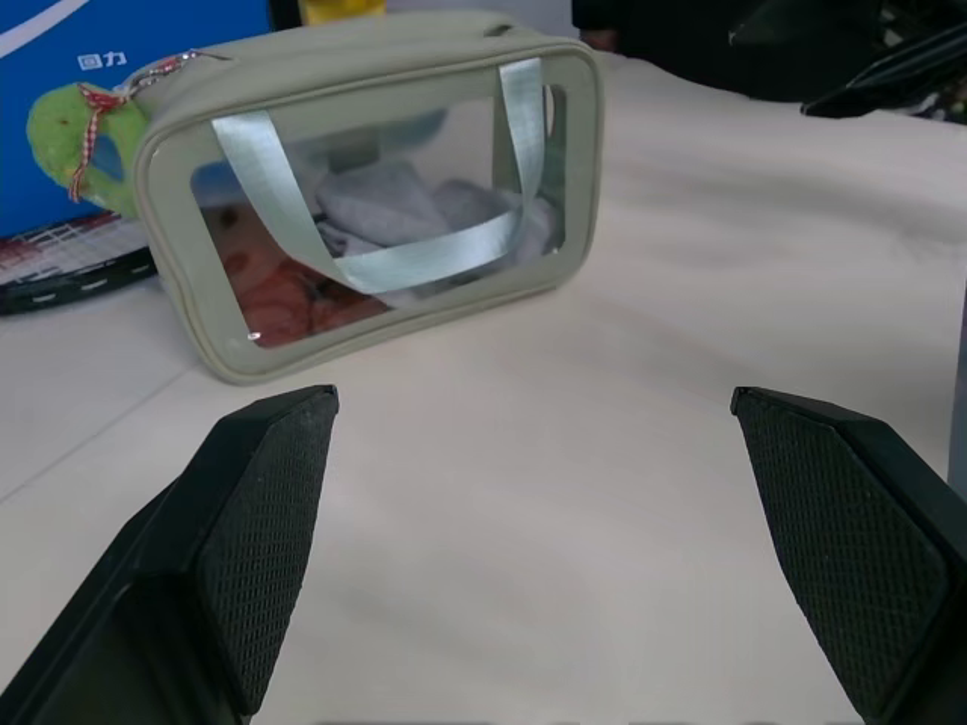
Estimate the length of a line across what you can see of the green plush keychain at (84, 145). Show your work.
Physical span: about 5.4 cm
Edges: (77, 200), (92, 87)
Span in pixels = sqrt((92 - 77)^2 + (200 - 87)^2) = 114 px
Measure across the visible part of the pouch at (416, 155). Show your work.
Physical span: about 24.5 cm
Edges: (152, 242), (600, 96)
Span in pixels = sqrt((600 - 152)^2 + (242 - 96)^2) = 471 px
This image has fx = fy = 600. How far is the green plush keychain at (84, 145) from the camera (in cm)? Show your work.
Distance from the camera = focal length * physical span / span in pixels = 600 * 5.4 / 114 = 28.4 cm
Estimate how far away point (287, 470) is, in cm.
7.9
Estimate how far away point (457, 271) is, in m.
0.331
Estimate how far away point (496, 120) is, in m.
0.317
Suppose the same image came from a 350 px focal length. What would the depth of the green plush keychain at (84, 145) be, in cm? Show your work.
Distance from the camera = focal length * physical span / span in pixels = 350 * 5.4 / 114 = 16.6 cm
